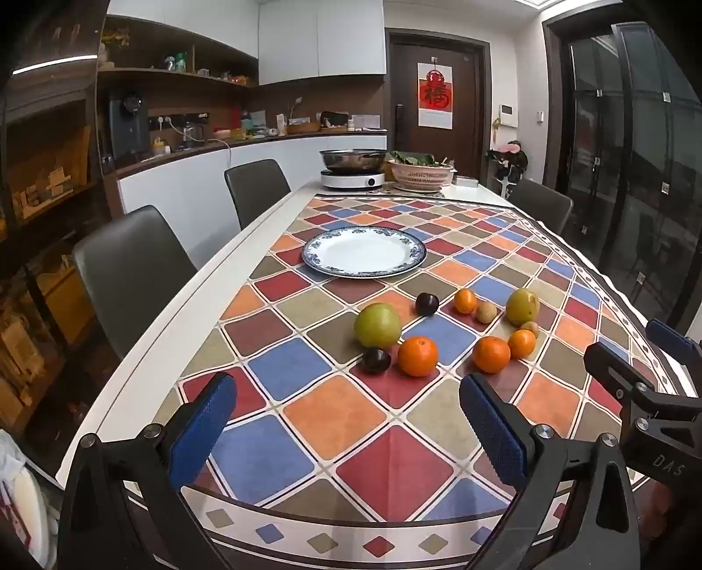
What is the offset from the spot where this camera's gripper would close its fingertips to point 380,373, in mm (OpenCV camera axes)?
(31, 38, 123)

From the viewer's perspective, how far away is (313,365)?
26.5 cm

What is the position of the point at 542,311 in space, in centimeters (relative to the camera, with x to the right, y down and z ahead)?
(28.5, 1.9, 32.0)

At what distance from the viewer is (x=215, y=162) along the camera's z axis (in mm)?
1122

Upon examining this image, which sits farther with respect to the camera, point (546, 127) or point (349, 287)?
point (546, 127)

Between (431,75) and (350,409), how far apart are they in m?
2.722

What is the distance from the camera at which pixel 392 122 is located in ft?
6.590

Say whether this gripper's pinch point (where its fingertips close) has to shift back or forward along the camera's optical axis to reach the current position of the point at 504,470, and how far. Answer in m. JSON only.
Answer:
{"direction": "back", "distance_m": 0.068}

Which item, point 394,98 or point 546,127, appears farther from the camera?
point 394,98

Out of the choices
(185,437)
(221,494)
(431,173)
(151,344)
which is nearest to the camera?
(185,437)

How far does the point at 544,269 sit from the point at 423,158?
0.756 metres

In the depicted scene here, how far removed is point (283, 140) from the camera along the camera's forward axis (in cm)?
182.5

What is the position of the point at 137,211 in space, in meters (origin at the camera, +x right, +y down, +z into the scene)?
(-0.661, -0.275, 0.627)

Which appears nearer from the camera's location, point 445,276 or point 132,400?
point 132,400

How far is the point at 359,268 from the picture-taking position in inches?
16.64

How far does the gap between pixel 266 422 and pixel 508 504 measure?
21.1 cm

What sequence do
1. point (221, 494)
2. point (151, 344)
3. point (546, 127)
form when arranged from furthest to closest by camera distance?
point (546, 127)
point (151, 344)
point (221, 494)

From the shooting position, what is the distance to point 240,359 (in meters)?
0.270

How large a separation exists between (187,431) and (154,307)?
776 mm

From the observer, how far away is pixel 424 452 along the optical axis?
0.596 feet

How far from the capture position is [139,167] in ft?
2.176

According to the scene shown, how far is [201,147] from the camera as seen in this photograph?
3.337ft

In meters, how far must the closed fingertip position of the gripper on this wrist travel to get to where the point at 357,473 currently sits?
0.104

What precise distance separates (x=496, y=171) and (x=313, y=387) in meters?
2.459

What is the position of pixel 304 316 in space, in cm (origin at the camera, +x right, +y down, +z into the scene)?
(-5.4, 2.3, 33.3)

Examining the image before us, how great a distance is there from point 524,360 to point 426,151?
2.474 meters

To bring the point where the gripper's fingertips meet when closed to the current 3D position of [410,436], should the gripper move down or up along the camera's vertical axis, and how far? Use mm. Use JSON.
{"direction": "down", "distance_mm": 78}
